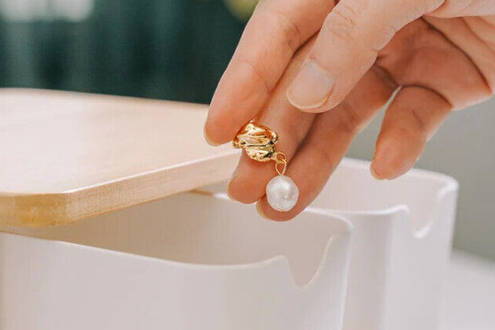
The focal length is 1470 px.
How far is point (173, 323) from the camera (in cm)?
45.2
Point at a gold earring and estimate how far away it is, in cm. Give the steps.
Position in the image: (264, 154)
Edges: (247, 122), (291, 208)
Size in the image = sqrt((291 - 247)^2 + (208 - 122)^2) = 97 px
Actual size: about 3.0 cm
Depth = focal length * actual size / size in the image = 1470 * 3.0 / 97 = 45.5 cm
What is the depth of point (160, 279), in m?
0.450
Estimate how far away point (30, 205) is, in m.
0.442
